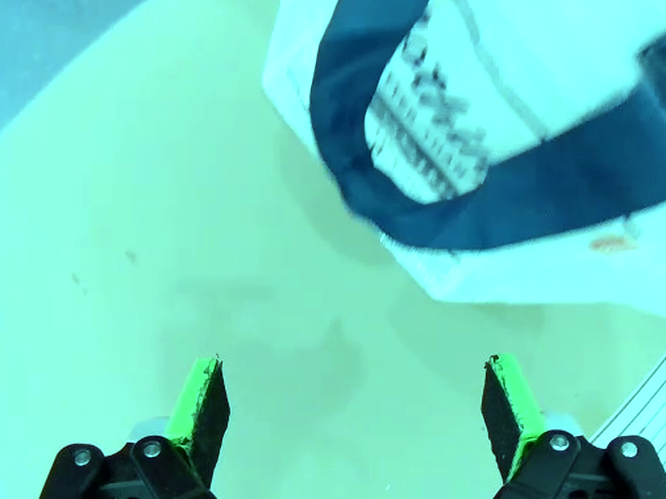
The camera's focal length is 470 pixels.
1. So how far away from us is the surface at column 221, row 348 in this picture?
38.2 centimetres
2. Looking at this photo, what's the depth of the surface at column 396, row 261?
39.1 centimetres
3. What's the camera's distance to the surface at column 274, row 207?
39.3 centimetres
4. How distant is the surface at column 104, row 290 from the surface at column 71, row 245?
5.3 centimetres
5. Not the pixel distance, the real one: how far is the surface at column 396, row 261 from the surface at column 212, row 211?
16.0 centimetres
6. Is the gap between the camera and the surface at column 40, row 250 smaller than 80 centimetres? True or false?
true
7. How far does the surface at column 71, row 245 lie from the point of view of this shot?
38.5 centimetres
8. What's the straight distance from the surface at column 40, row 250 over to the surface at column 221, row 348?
19.6 centimetres
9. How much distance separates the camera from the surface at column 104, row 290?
38.3 centimetres
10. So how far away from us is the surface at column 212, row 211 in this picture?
39.1 centimetres
